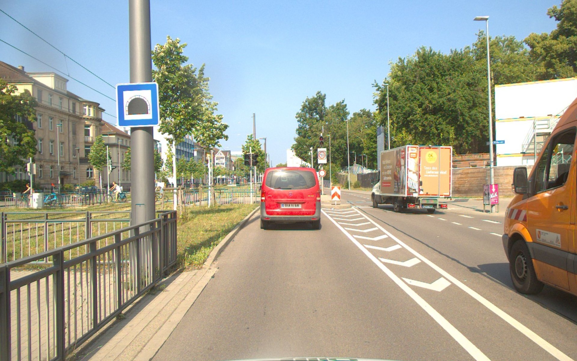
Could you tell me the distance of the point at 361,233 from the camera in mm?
13819

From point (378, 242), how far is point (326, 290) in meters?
5.10

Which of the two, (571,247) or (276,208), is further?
(276,208)

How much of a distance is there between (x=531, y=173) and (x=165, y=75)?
13.2 metres

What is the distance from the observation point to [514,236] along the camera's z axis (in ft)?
22.6

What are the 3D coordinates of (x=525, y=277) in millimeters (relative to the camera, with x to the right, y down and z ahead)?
(3162, 1295, 6598)

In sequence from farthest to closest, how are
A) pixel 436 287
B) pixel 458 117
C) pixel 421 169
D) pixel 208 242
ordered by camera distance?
1. pixel 458 117
2. pixel 421 169
3. pixel 208 242
4. pixel 436 287

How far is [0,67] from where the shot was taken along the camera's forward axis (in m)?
75.3

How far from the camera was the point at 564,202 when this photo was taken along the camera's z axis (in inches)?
218

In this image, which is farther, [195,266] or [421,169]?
[421,169]

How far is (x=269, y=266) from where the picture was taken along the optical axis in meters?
8.58

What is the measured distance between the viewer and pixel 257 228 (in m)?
15.2

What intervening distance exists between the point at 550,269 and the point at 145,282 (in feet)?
17.2

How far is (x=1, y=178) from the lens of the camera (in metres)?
63.9

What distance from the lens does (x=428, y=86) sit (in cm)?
5561

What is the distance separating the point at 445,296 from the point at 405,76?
180 ft

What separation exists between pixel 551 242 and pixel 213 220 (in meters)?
12.8

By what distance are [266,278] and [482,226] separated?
9920 mm

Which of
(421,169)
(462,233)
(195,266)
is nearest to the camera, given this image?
(195,266)

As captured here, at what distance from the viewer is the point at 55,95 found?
79.5 meters

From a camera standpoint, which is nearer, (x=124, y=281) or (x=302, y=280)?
(x=124, y=281)

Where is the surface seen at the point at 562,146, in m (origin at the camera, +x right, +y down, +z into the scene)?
(3.14, -0.35, 5.65)

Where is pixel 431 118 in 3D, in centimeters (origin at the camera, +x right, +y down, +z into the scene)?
(1542, -628, 5403)
